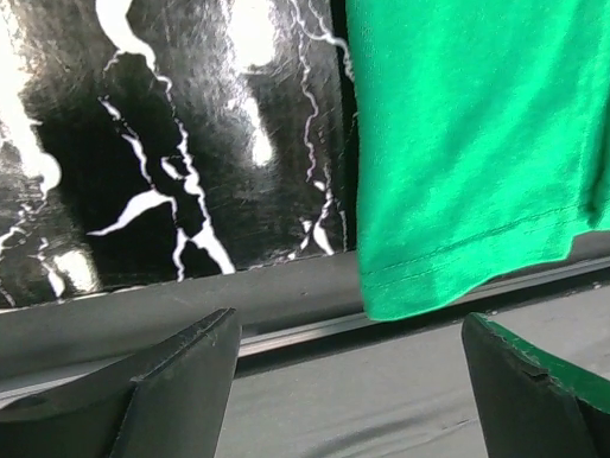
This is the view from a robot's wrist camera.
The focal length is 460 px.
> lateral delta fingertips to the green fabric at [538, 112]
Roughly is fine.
Right 6 cm.
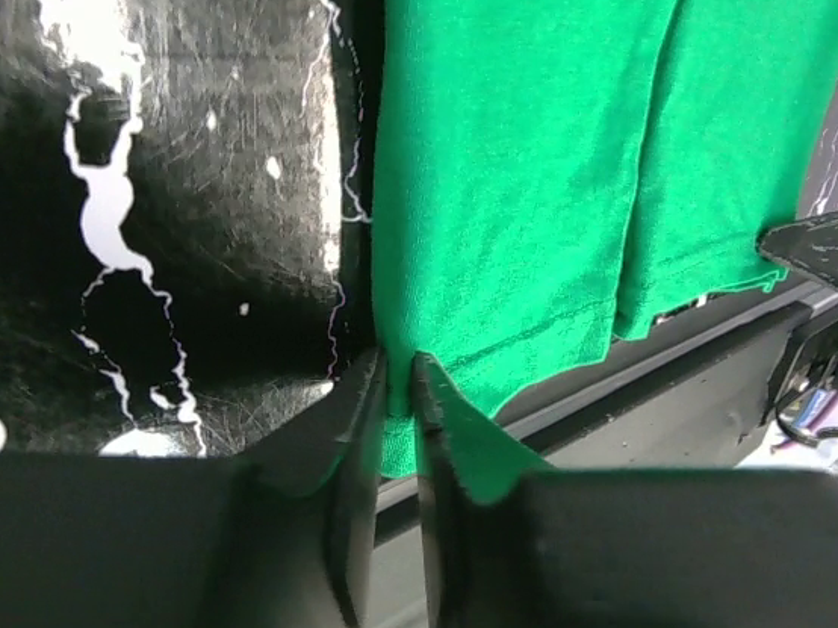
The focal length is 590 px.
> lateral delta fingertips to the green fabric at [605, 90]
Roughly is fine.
Right 6 cm.
